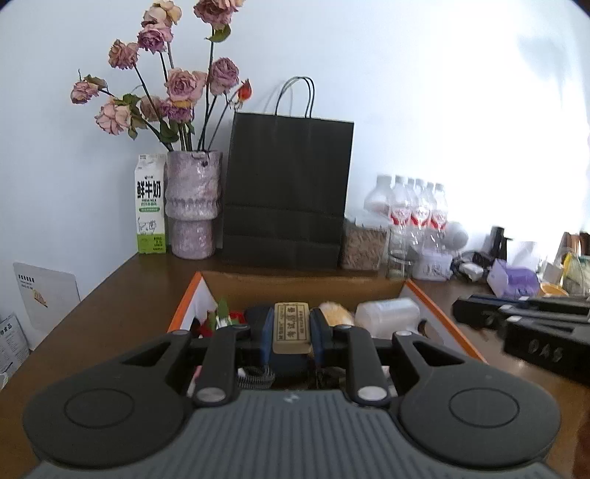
Which one is more distant from the lens: the small tan eraser or the flower vase?
[A] the flower vase
[B] the small tan eraser
[A]

Determine the physical width of the black paper bag.
[A] 26 cm
[B] 13 cm
[C] 18 cm
[D] 37 cm
[A]

How far does the camera sit from the milk carton?
[A] 57 cm
[B] 100 cm
[A]

